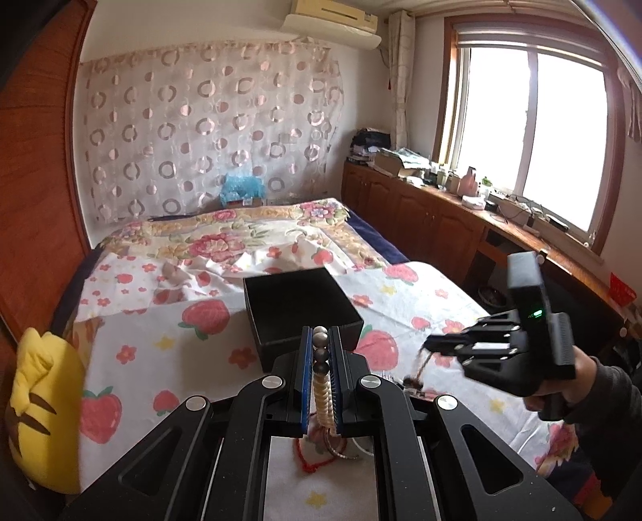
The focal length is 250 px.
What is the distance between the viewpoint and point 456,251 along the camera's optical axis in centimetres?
134.2

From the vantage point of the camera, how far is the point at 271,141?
6.018 feet

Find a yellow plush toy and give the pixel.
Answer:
(40, 405)

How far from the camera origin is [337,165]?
7.182 feet

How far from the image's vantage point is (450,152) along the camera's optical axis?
1691 millimetres

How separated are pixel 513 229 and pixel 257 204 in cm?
178.6

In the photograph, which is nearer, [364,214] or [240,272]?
[240,272]

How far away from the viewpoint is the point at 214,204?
1917 millimetres

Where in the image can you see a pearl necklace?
(321, 391)

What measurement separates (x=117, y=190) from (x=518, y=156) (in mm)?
3071

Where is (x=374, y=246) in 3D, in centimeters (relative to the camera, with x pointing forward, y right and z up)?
(119.7, 26.8, 12.9)

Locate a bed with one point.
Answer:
(225, 241)

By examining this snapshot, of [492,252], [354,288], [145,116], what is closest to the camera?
[354,288]

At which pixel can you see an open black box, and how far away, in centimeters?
(299, 307), 37.4 centimeters

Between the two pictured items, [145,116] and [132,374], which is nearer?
[132,374]

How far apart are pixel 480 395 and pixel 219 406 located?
0.34 m

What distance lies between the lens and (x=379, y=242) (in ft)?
4.06

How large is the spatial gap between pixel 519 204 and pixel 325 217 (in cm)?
130.8

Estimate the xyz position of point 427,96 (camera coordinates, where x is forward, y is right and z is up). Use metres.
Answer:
(1.576, 0.915, 1.514)

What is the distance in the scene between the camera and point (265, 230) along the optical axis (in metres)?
1.22

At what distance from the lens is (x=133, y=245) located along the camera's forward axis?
3.014 feet
